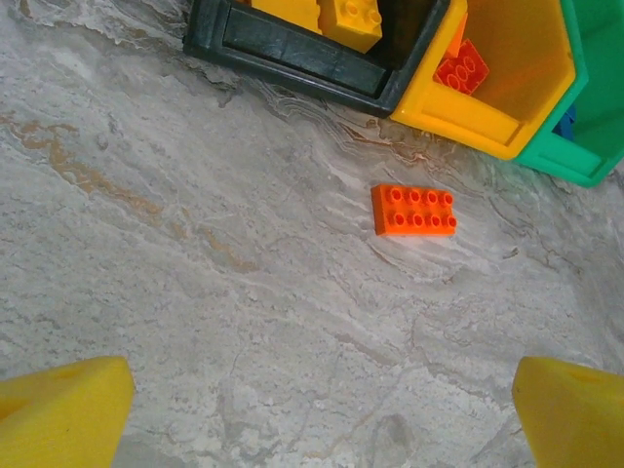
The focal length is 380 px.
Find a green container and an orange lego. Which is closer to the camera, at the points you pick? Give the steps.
Green container: at (581, 161), depth ≈ 32.1 cm
Orange lego: at (406, 210), depth ≈ 24.6 cm
Compare the depths: 24.6 < 32.1
Closer to the camera: orange lego
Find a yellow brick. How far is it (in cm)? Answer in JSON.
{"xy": [349, 21], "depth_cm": 20.8}
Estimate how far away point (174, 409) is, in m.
0.165
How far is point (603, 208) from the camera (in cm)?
41.3
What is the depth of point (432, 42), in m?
0.205
